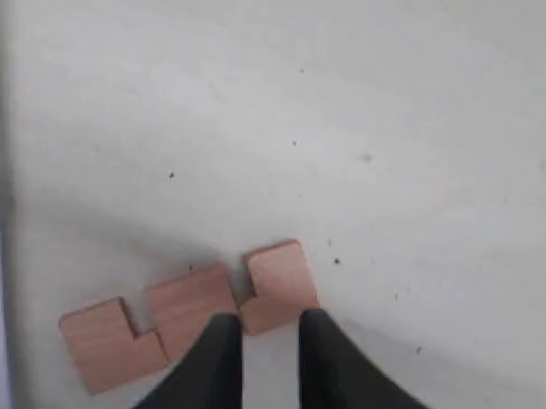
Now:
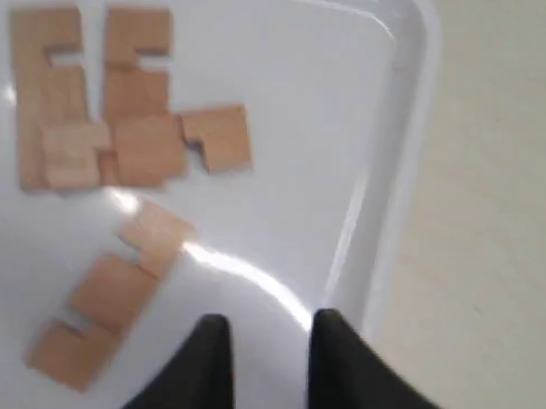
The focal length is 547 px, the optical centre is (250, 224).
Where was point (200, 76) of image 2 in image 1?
out of view
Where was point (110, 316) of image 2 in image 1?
out of view
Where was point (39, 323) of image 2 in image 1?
out of view
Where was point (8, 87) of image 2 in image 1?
out of view
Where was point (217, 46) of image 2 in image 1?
out of view
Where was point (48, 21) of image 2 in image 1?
out of view
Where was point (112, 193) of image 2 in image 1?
out of view
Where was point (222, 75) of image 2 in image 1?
out of view
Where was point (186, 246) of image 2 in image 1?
out of view
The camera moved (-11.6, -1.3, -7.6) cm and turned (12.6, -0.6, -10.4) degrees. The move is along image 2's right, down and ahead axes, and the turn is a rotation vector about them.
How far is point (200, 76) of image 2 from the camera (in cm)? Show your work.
Same point in image 1: out of view, so can't triangulate
Depth ≈ 22.5 cm
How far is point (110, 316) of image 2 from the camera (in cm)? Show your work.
Same point in image 1: out of view, so can't triangulate
Depth ≈ 21.1 cm
